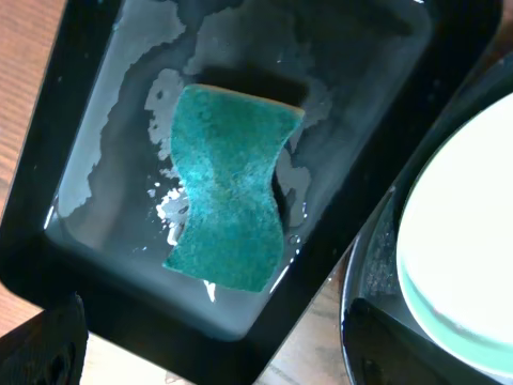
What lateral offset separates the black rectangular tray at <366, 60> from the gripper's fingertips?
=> Estimate: 86 millimetres right.
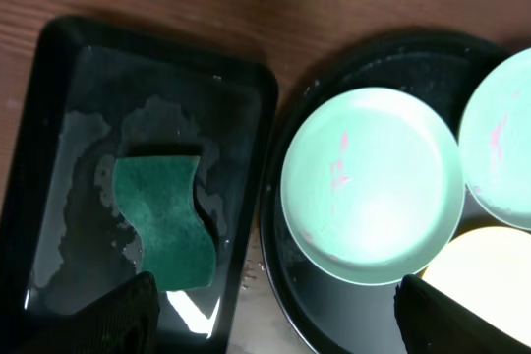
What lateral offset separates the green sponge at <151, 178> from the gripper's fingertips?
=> Estimate: 102 millimetres left.
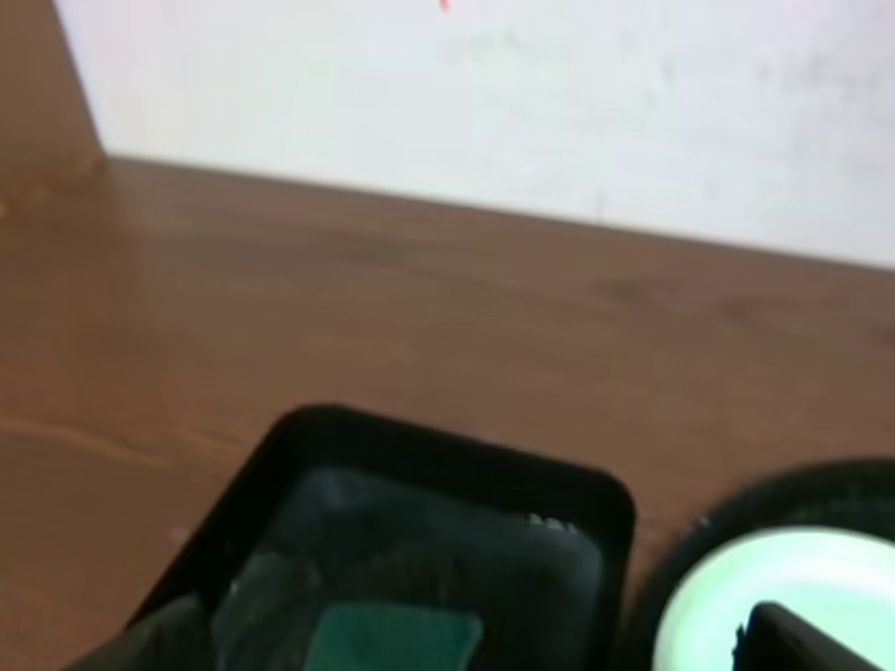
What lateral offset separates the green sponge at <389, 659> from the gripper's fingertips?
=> Estimate: 34 millimetres left.
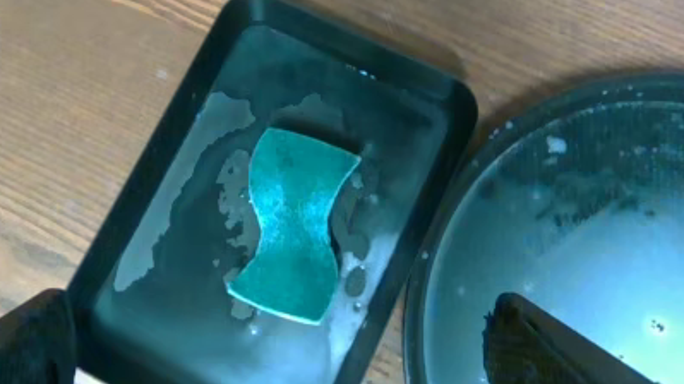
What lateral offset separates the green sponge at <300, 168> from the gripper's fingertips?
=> Estimate: 13 millimetres right.
